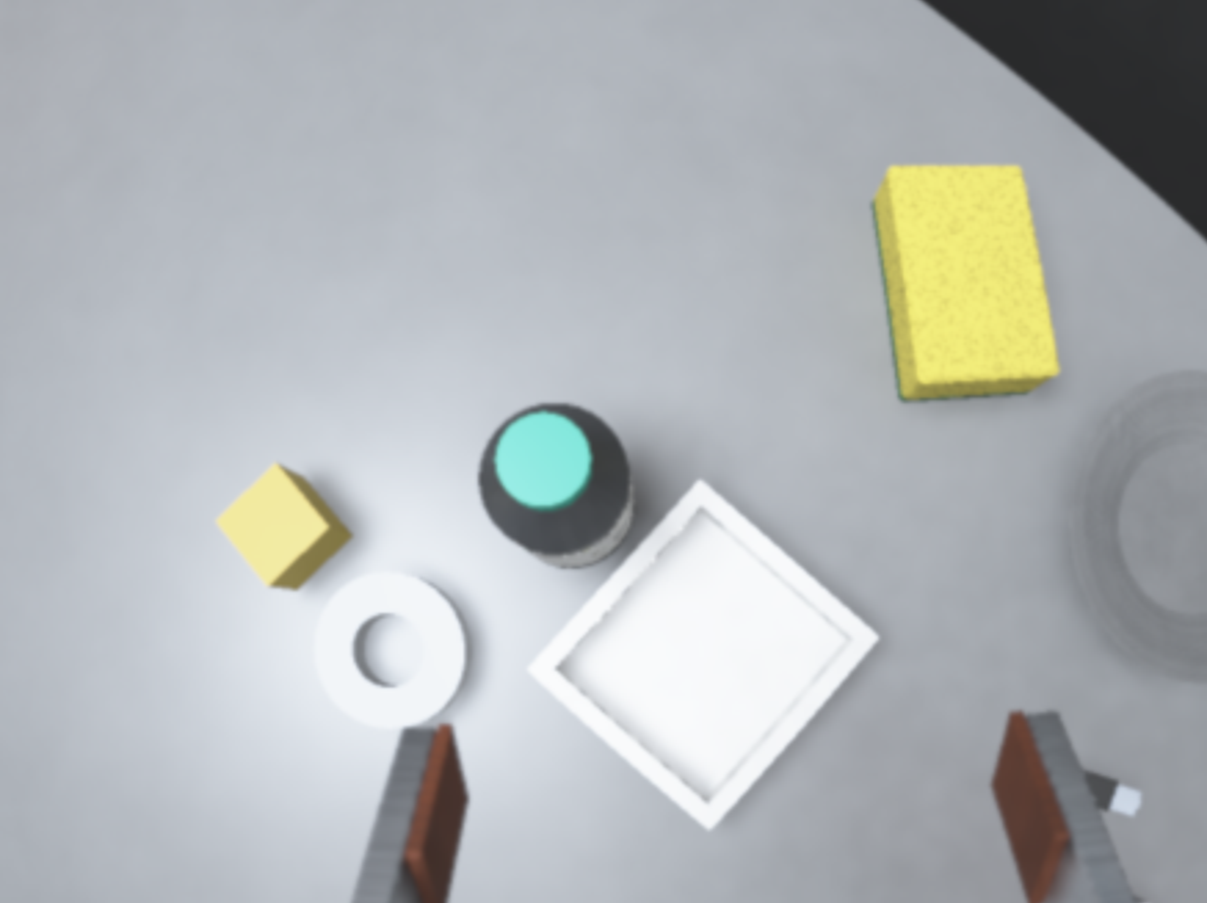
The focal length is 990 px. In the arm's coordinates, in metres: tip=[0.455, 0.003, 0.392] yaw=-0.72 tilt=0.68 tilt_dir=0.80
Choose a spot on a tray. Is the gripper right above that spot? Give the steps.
Tray: pixel (702, 655)
Going straight down, the gripper lands at: (672, 669)
Offset right in the image ~ 0.013 m
Offset up in the image ~ 0.006 m
Image right, in the arm's axes = (cos(yaw), sin(yaw)) = (cos(-0.72), sin(-0.72)) = (0.752, -0.659)
Image up, in the arm's axes = (-sin(yaw), cos(yaw)) = (0.659, 0.752)
Move = offset right * image right + offset up * image up = 0.013 * (0.752, -0.659) + 0.006 * (0.659, 0.752) = (0.014, -0.004) m
Goal = tip + move = (0.455, 0.003) + (0.014, -0.004) = (0.469, -0.001) m
Distance to move = sqrt(0.014**2 + (-0.004)**2) = 0.015 m
Lined up (within 0.02 m)? 0.015 < 0.02, so yes
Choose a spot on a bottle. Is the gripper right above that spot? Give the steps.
Bottle: pixel (556, 484)
Going straight down, the gripper lands at: (672, 669)
Offset right in the image ~ -0.039 m
Offset up in the image ~ 0.063 m
Image right, in the arm's axes = (cos(yaw), sin(yaw)) = (cos(-0.72), sin(-0.72)) = (0.752, -0.659)
Image up, in the arm's axes = (-sin(yaw), cos(yaw)) = (0.659, 0.752)
Move = offset right * image right + offset up * image up = -0.039 * (0.752, -0.659) + 0.063 * (0.659, 0.752) = (0.012, 0.073) m
Goal = tip + move = (0.455, 0.003) + (0.012, 0.073) = (0.467, 0.076) m
Distance to move = sqrt(0.012**2 + 0.073**2) = 0.074 m
Lined up (within 0.02 m)? 0.074 >= 0.02, so no
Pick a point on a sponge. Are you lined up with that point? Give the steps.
Sponge: pixel (962, 283)
Going straight down, the gripper lands at: (672, 669)
Offset right in the image ~ 0.128 m
Offset up in the image ~ 0.162 m
Image right, in the arm's axes = (cos(yaw), sin(yaw)) = (cos(-0.72), sin(-0.72)) = (0.752, -0.659)
Image up, in the arm's axes = (-sin(yaw), cos(yaw)) = (0.659, 0.752)
Move = offset right * image right + offset up * image up = 0.128 * (0.752, -0.659) + 0.162 * (0.659, 0.752) = (0.203, 0.037) m
Goal = tip + move = (0.455, 0.003) + (0.203, 0.037) = (0.658, 0.040) m
Distance to move = sqrt(0.203**2 + 0.037**2) = 0.206 m
Lined up (within 0.02 m)? 0.206 >= 0.02, so no
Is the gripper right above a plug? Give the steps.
Plug: pixel (1111, 793)
Going straight down, the gripper lands at: (672, 669)
Offset right in the image ~ 0.197 m
Offset up in the image ~ -0.067 m
Image right, in the arm's axes = (cos(yaw), sin(yaw)) = (cos(-0.72), sin(-0.72)) = (0.752, -0.659)
Image up, in the arm's axes = (-sin(yaw), cos(yaw)) = (0.659, 0.752)
Move = offset right * image right + offset up * image up = 0.197 * (0.752, -0.659) + (-0.067) * (0.659, 0.752) = (0.104, -0.180) m
Goal = tip + move = (0.455, 0.003) + (0.104, -0.180) = (0.559, -0.177) m
Distance to move = sqrt(0.104**2 + (-0.180)**2) = 0.208 m
Lined up (within 0.02 m)? 0.208 >= 0.02, so no
